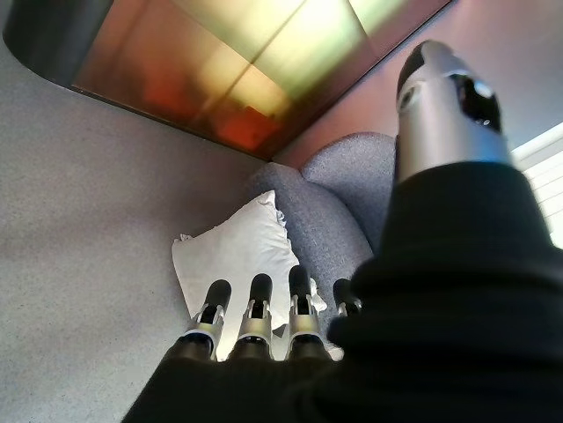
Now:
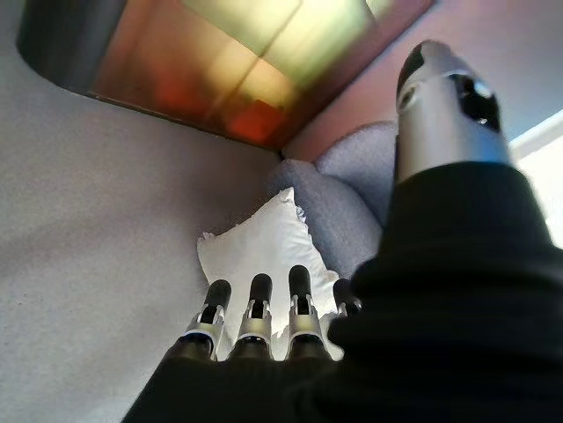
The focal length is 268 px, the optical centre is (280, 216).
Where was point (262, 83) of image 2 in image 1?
[253, 90]
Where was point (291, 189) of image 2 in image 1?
[272, 192]
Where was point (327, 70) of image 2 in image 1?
[318, 82]
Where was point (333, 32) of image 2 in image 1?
[325, 44]
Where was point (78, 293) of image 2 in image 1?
[33, 286]
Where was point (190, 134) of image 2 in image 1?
[177, 136]
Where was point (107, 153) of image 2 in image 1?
[85, 147]
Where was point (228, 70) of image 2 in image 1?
[218, 75]
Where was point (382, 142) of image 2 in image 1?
[368, 152]
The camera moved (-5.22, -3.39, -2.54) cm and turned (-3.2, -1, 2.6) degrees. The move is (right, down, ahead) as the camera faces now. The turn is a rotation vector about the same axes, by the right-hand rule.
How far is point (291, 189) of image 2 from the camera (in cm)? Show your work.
Same point in image 1: (272, 192)
Lens distortion: small
With the camera's turn undone = (272, 192) rotated by (3.2, 1, -2.6) degrees = (275, 177)
Shift in x = 275 - 291 = -16 px
Pixels from centre = 275 - 280 = -5 px
Depth = (focal length * move right - pixels from centre * move ahead) / shift = (268 * (-5.22) - (-5) * (-2.54)) / (-16) = (-1398.96 - 12.7) / (-16) = -1411.66 / (-16) = 88.2 cm
